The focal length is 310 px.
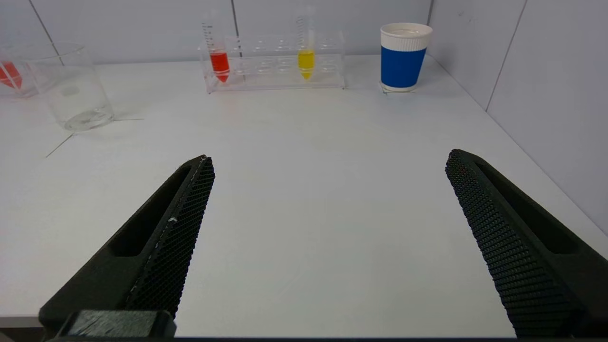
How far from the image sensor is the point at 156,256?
3.05 inches

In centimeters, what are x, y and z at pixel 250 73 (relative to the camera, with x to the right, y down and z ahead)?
(-10.6, -19.1, 58.3)

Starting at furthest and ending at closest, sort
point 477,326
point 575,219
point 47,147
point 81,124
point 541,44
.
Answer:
point 81,124, point 47,147, point 541,44, point 575,219, point 477,326

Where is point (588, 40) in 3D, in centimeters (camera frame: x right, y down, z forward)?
(25.5, -12.2, 27.7)

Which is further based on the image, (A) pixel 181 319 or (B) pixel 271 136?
(B) pixel 271 136

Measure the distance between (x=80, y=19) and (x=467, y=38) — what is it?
0.739 meters

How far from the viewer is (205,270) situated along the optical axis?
0.253 m

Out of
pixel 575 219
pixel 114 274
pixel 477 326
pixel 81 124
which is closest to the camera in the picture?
pixel 114 274

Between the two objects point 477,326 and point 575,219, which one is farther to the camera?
point 575,219

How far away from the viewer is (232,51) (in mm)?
667

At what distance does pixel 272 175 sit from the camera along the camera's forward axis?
0.349 metres

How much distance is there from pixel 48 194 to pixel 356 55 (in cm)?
57.2

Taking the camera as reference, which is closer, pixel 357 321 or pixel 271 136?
pixel 357 321

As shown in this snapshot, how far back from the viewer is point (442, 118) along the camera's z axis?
1.434ft

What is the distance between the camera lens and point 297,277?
0.246m

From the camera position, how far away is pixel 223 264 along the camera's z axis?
257 mm

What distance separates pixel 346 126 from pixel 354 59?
0.910 feet

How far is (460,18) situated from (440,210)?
387mm

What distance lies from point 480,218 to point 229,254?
0.212 m

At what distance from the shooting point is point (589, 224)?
27.6 centimetres

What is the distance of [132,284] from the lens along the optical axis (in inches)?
2.78

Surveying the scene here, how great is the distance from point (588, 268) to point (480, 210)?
0.033 m

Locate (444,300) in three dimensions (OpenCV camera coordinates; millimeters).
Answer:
(102, 92, 226)
